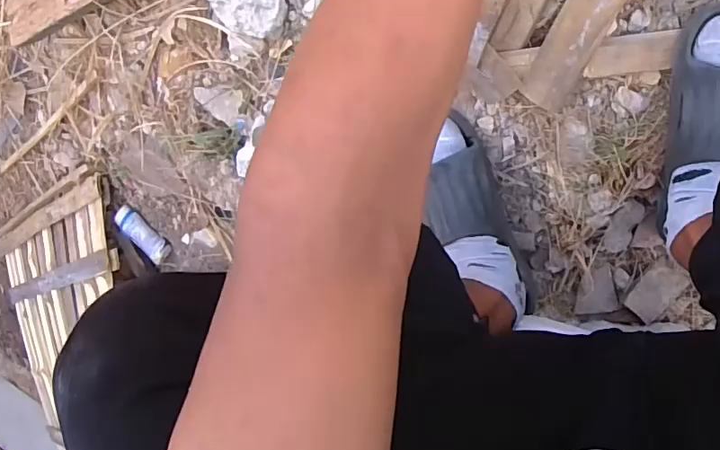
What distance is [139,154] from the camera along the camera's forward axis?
67.8 cm

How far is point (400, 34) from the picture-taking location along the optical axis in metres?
0.19

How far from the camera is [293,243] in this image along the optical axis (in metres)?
0.17

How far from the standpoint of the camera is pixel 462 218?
0.51m

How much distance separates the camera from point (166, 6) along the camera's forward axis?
1.799 ft

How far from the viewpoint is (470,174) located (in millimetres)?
506

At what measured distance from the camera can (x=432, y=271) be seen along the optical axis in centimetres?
44.6

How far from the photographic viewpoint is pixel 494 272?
0.50 meters

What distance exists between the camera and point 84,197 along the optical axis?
29.91 inches

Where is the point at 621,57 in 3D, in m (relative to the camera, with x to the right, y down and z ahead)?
(0.217, -0.139, 0.411)

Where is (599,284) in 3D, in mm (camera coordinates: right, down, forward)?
(263, 74, 581)
